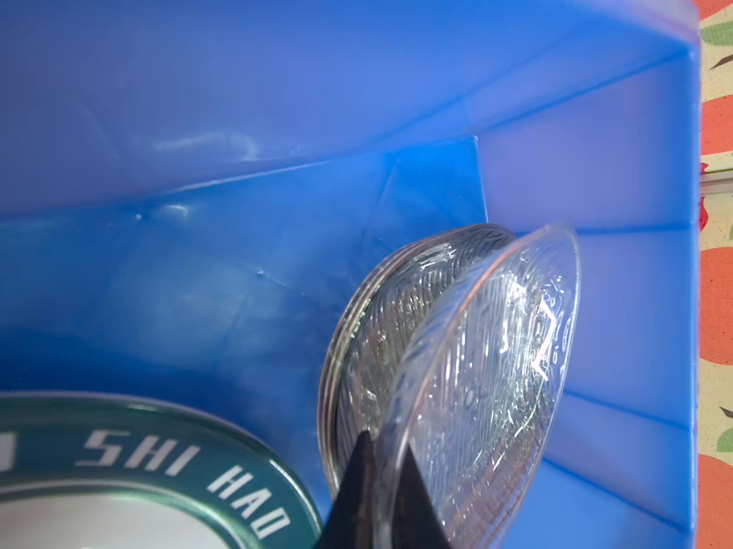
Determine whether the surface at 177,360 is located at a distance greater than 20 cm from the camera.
no
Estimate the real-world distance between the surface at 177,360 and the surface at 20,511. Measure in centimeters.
around 4.0 cm
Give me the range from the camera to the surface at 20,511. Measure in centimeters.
around 7.4 cm
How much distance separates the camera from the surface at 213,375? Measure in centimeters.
around 10.4 cm
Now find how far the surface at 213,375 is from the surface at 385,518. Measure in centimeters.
around 6.8 cm
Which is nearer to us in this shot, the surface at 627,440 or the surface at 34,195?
the surface at 34,195
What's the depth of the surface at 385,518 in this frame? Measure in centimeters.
around 6.8 cm
